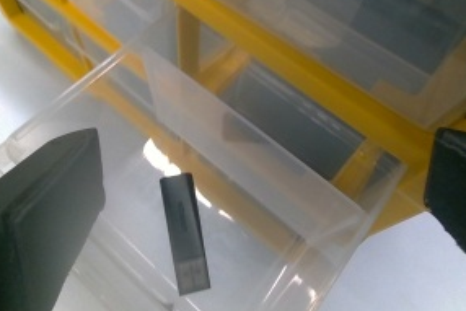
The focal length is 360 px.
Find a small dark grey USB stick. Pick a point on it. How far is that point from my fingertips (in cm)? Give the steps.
Where the fingertips would meet: pixel (260, 139), depth: about 11.2 cm
Small dark grey USB stick: pixel (178, 196), depth: about 19.1 cm
Ahead = object depth - fingertip depth = 19.1 - 11.2 = 7.9 cm
Right of the fingertips: about -3.8 cm
Down from the fingertips: about 3.5 cm
Total distance = sqrt(ahead^2 + right^2 + down^2) = sqrt(7.9^2 + (-3.8)^2 + 3.5^2) = 9.4 cm
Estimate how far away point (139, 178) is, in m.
0.323
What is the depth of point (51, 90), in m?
0.360
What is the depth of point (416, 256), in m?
0.309
